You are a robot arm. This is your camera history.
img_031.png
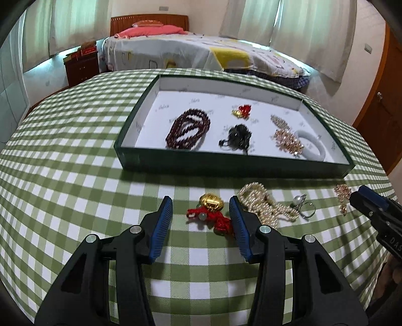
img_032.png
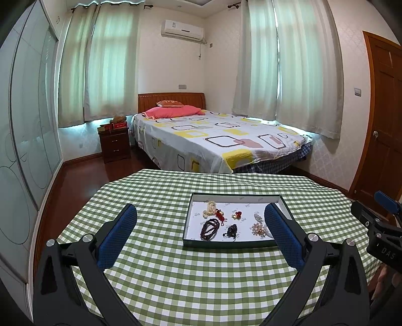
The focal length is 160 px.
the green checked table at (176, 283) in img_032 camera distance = 26.0 cm
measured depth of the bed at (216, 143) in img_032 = 97.5 cm
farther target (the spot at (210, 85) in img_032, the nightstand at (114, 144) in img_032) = The spot at (210, 85) in img_032
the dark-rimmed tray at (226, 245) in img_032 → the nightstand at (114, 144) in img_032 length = 215.4 cm
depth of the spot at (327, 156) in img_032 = 140.0 cm
